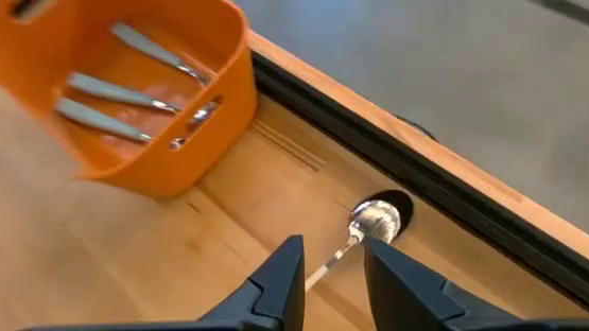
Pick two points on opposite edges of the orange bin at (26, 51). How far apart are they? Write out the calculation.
Real size ≈ 18.1 cm
Edge pixels: (16, 98), (255, 98)
Size in the image = 255 - 16 = 239 px
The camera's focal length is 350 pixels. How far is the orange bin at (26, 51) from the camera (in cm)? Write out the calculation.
Depth = focal length × real size / size in the image = 350 × 18.1 / 239 = 26.5 cm
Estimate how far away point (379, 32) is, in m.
1.38
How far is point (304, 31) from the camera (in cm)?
143.3
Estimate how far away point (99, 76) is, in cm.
31.2
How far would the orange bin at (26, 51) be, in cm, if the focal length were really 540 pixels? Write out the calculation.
Depth = focal length × real size / size in the image = 540 × 18.1 / 239 = 40.9 cm
